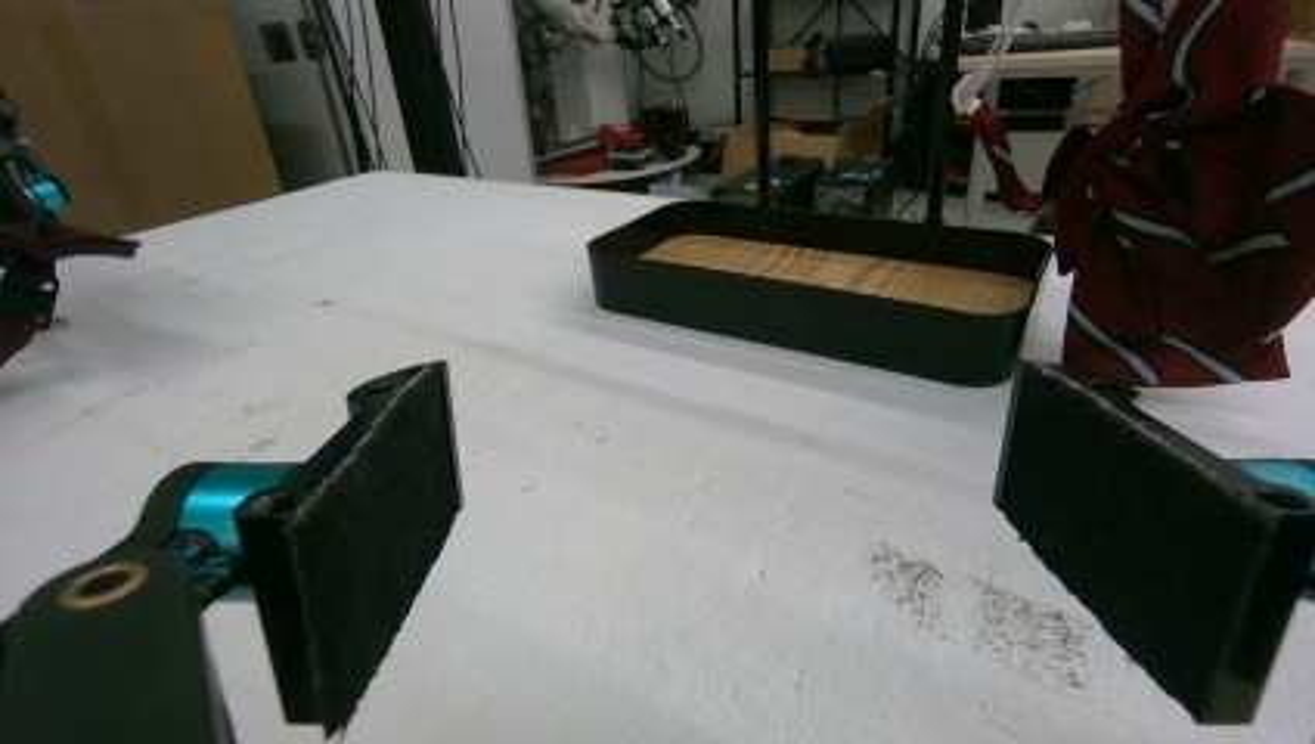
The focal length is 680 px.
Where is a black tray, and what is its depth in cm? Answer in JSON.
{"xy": [807, 317], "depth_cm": 27.2}
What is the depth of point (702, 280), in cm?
29.2
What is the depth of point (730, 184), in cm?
170.6
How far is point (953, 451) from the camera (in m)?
0.215
